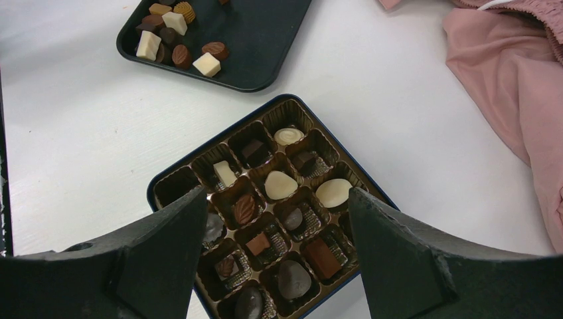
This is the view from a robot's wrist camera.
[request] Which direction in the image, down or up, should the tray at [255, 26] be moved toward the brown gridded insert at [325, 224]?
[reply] Down.
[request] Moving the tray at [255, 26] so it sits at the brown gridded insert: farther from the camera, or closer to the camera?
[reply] Closer.
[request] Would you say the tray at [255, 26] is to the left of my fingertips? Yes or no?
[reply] Yes.
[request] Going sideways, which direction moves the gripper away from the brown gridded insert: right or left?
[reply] Left.
